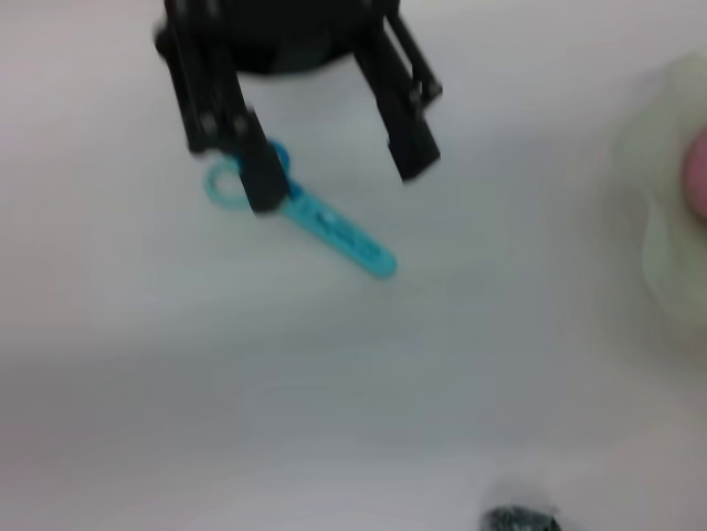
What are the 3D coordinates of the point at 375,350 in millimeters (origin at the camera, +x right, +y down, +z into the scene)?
(7, 40, 323)

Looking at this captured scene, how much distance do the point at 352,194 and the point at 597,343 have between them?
150mm

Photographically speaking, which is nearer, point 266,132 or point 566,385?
point 566,385

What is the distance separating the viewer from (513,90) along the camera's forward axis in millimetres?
413

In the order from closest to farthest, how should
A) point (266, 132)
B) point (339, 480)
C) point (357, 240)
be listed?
point (339, 480), point (357, 240), point (266, 132)

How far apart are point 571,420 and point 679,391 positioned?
0.174 ft

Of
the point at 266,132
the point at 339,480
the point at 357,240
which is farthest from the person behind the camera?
the point at 266,132

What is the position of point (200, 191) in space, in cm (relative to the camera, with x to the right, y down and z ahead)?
(-9.1, -4.3, 37.8)

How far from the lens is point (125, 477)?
295mm

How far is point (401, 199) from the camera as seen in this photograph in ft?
1.22

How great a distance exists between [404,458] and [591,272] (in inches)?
5.35

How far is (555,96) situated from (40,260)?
1.010ft

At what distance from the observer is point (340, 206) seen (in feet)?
1.21

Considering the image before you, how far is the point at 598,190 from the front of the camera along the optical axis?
0.37 m

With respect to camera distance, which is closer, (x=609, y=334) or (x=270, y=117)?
(x=609, y=334)

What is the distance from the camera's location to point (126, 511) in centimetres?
28.7

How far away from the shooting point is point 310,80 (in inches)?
16.66

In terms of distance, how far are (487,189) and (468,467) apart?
15.4 cm

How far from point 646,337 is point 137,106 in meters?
0.32

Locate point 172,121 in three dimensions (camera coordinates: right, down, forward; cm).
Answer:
(-11.4, -8.9, 40.8)

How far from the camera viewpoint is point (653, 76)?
0.41 metres

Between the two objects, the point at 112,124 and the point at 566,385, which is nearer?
the point at 566,385

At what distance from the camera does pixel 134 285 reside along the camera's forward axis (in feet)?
1.14
